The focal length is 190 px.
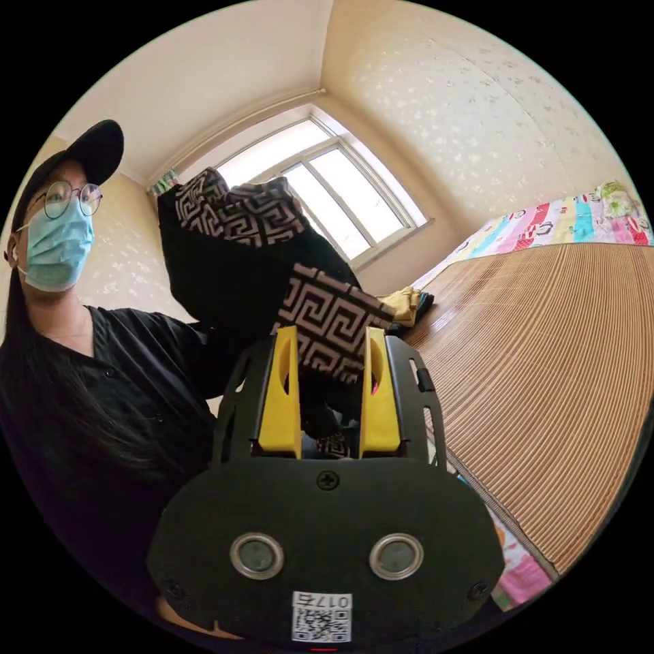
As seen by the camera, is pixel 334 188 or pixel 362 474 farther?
pixel 334 188

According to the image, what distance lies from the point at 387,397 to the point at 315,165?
230.2 cm

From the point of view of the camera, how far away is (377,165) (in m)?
1.39

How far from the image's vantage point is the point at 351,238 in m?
1.64

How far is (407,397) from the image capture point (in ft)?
0.24

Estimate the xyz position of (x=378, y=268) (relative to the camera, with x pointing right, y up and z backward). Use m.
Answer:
(0.446, 0.549, -1.515)

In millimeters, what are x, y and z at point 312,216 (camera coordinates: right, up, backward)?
(-126, 1097, -1592)

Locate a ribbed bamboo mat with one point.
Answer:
(546, 383)

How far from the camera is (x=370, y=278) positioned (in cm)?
152.7

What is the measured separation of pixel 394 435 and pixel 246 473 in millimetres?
51

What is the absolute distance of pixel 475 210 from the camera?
43.80 inches

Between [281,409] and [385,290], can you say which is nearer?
[281,409]

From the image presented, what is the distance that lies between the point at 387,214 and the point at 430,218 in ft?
1.40

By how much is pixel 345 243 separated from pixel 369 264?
34.3 centimetres

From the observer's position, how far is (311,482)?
0.141ft

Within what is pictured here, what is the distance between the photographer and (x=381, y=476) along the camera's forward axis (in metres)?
0.04

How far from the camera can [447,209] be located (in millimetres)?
1357

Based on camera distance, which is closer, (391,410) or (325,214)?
(391,410)
